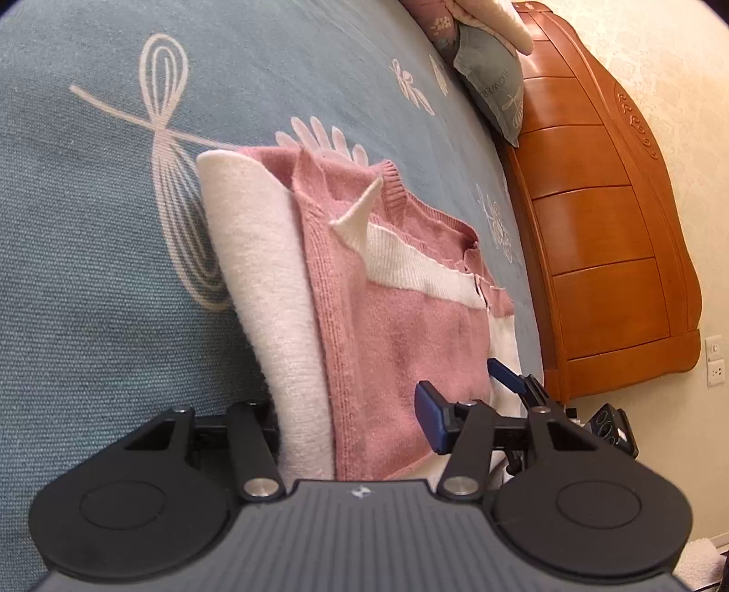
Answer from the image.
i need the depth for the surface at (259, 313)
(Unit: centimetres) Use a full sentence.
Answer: Measured from the camera, the surface at (259, 313) is 10.6 cm away.
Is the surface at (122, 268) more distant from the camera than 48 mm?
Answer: yep
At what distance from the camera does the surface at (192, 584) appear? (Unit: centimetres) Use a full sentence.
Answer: The z-distance from the camera to the surface at (192, 584) is 3.5 cm.
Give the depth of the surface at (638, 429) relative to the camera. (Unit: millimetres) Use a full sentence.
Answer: The estimated depth of the surface at (638, 429) from the camera is 802 mm.
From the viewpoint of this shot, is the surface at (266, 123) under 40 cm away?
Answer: yep
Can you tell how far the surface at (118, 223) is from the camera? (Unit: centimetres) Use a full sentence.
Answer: The surface at (118, 223) sits 9.1 cm from the camera.
